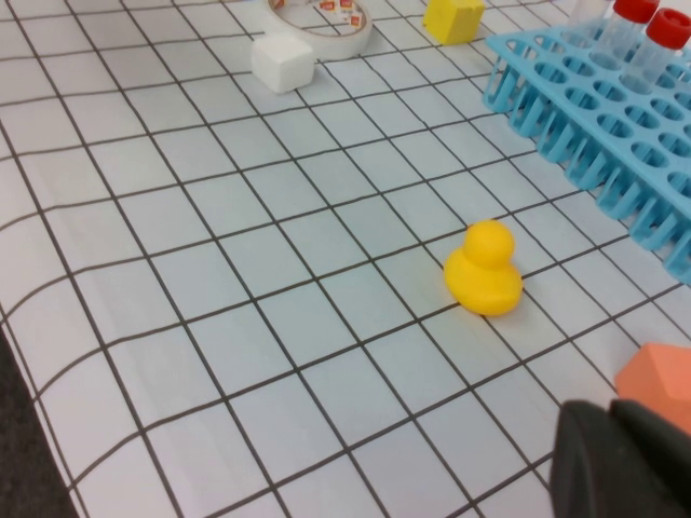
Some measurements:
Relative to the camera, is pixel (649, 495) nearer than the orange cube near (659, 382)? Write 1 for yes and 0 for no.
1
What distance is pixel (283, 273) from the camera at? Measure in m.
Approximately 0.377 m
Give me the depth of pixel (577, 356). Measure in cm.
Approximately 38.6 cm
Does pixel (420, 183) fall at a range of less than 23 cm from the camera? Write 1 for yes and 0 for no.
0
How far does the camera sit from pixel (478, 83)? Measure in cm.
Approximately 56.2 cm
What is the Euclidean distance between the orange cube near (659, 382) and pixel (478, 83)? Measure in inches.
Approximately 12.5 in
